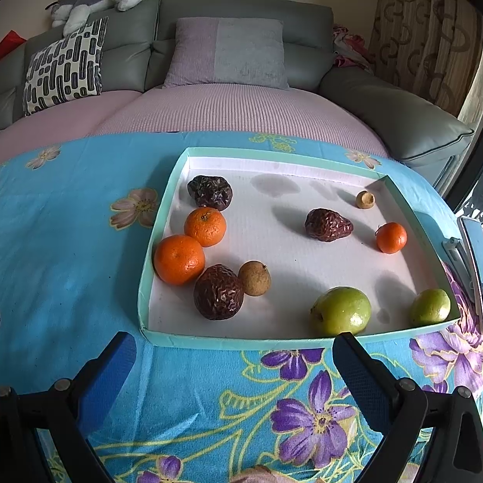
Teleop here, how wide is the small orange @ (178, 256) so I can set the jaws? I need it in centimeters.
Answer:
approx. 3.8 cm
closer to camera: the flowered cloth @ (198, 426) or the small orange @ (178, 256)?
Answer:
the flowered cloth
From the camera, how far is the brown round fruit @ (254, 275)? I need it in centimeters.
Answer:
approx. 17.3 cm
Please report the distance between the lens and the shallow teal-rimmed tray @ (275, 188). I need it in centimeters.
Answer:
approx. 27.4 cm
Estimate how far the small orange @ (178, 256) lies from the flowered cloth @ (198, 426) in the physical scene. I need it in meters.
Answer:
approx. 0.119 m
